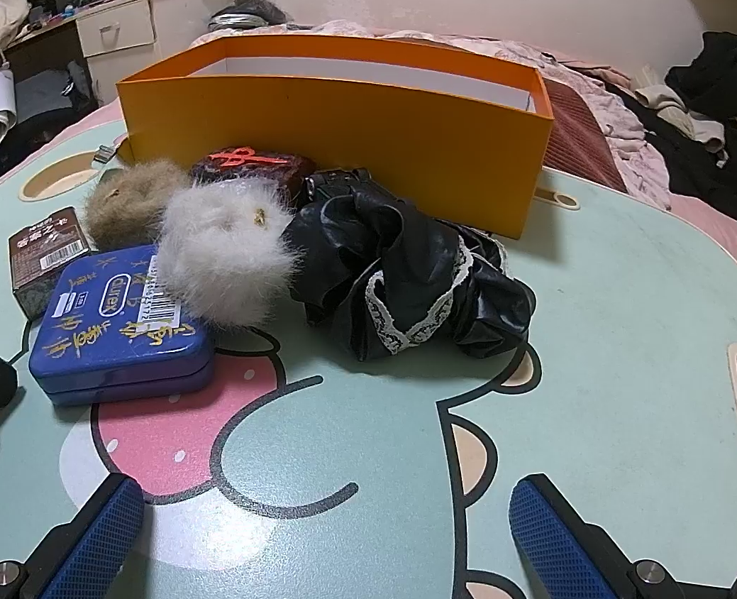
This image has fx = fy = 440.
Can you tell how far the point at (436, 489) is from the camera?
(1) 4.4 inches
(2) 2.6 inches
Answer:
1
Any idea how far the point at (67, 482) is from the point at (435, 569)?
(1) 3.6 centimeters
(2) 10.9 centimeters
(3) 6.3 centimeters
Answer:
2
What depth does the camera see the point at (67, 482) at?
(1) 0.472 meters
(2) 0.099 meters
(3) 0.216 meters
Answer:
2
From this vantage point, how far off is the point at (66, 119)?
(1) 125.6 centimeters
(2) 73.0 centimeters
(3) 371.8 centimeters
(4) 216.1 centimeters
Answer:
1
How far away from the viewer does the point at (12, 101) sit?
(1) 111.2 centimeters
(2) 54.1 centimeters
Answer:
1
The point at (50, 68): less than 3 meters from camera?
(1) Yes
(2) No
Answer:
1
